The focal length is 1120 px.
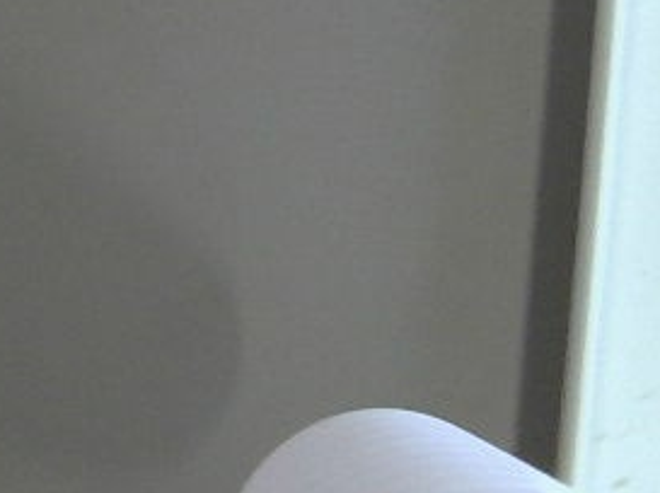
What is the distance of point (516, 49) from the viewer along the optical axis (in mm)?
288

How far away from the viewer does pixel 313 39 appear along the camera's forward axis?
26.9 centimetres

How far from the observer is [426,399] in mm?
289

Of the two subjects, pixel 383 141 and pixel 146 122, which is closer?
pixel 146 122

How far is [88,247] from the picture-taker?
25.5 centimetres

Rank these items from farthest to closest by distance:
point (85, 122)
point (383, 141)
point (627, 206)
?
point (627, 206)
point (383, 141)
point (85, 122)

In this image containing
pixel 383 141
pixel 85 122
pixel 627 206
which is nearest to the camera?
pixel 85 122

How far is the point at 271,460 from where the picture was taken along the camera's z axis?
0.207 metres

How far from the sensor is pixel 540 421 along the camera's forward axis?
0.300 metres

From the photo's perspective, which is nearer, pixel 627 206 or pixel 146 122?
pixel 146 122

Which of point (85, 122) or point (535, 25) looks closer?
point (85, 122)

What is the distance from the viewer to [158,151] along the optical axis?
0.850 ft

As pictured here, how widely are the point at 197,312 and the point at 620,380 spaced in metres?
0.113

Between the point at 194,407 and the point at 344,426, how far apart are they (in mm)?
73

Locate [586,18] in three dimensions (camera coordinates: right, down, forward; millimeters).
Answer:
(64, -58, 294)

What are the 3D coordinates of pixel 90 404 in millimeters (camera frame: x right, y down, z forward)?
(-55, 37, 260)

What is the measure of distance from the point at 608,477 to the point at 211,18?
0.510ft

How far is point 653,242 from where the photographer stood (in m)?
0.306

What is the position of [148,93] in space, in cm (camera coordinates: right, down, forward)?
(-4.2, -3.6, 25.7)

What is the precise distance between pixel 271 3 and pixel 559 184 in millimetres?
88

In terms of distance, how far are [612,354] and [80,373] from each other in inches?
5.36

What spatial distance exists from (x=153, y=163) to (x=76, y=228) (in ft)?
0.077

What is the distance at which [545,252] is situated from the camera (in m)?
0.296
